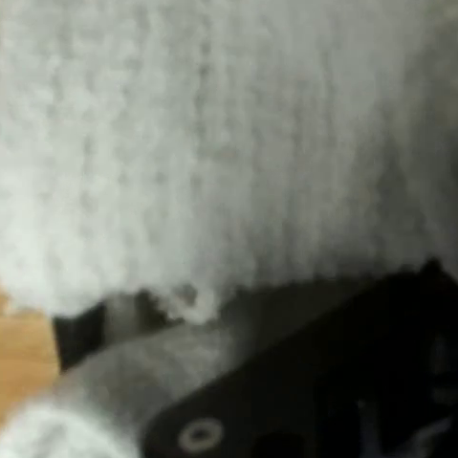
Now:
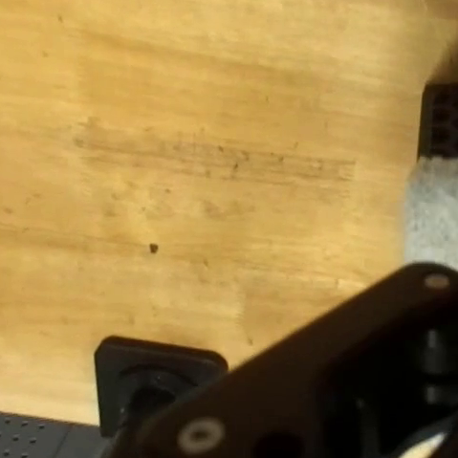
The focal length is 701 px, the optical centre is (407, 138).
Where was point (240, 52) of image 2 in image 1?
out of view
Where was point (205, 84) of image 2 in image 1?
out of view
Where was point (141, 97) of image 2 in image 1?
out of view
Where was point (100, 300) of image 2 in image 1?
out of view
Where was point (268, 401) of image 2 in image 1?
on the gripper
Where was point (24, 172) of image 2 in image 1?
out of view
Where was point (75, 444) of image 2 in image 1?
out of view
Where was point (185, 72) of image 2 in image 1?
out of view
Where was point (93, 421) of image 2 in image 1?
out of view
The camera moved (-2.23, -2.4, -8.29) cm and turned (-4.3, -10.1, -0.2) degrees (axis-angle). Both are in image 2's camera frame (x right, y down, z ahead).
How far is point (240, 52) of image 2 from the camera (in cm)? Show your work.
In image 1: out of view, so can't triangulate
Estimated depth ≈ 31.8 cm
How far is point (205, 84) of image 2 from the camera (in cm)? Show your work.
In image 1: out of view, so can't triangulate
Estimated depth ≈ 32.7 cm
